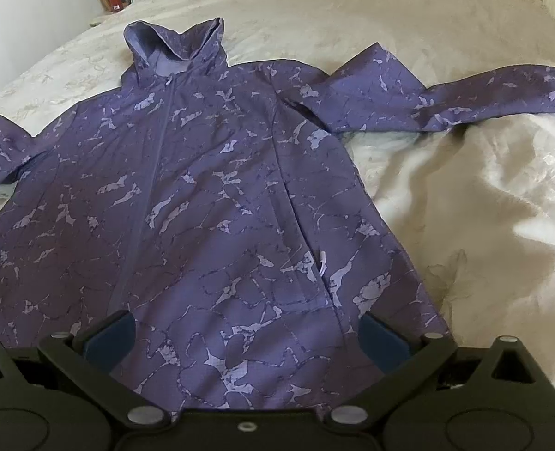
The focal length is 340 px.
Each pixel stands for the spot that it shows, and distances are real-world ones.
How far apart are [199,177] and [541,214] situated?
1.053 ft

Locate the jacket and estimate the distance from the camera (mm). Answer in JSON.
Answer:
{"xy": [360, 240], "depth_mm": 267}

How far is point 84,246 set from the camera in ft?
0.980

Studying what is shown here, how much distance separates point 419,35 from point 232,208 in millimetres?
602

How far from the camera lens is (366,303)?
23.2 centimetres

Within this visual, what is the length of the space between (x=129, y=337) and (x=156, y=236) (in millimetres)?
205

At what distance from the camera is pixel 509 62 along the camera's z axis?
20.33 inches

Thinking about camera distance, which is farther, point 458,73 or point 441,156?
point 458,73

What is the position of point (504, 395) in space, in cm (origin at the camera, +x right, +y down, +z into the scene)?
(4.9, 3.5, 5.4)

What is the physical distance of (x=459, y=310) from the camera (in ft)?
0.656

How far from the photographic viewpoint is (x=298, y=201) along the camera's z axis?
312mm

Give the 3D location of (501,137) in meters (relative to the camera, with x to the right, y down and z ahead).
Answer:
(0.225, -0.088, 0.284)

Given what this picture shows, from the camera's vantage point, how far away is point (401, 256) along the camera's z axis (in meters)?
0.241

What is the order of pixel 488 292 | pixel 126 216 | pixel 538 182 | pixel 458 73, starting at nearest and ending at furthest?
pixel 488 292
pixel 538 182
pixel 126 216
pixel 458 73

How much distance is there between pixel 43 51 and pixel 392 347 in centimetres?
185.8

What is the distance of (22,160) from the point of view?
0.376 m

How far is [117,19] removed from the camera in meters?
0.921
